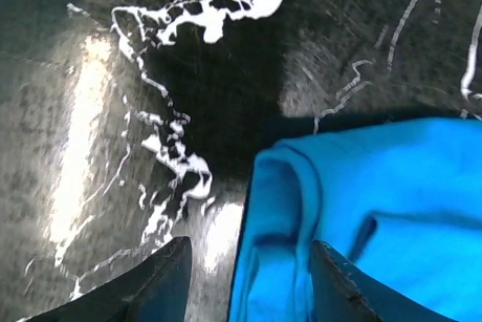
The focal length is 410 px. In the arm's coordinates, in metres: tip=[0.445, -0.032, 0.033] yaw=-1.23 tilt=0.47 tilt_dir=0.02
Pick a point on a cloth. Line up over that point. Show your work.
Cloth: at (465, 214)
Where the gripper would land: (245, 229)
Gap right in the picture ~ 0.091 m
Gap up in the picture ~ 0.005 m
Picture right, in the arm's axes = (cos(yaw), sin(yaw)) = (cos(-1.23), sin(-1.23)) = (0.334, -0.942)
Picture up, in the arm's axes = (-sin(yaw), cos(yaw)) = (0.942, 0.334)
Move = gap right * picture right + gap up * picture up = 0.091 * (0.334, -0.942) + 0.005 * (0.942, 0.334) = (0.035, -0.084) m
Target = tip + move = (0.445, -0.032) + (0.035, -0.084) = (0.480, -0.116) m
Distance to move = sqrt(0.035**2 + (-0.084)**2) = 0.091 m
Lined up to begin with (within 0.02 m)? 0.091 >= 0.02, so no
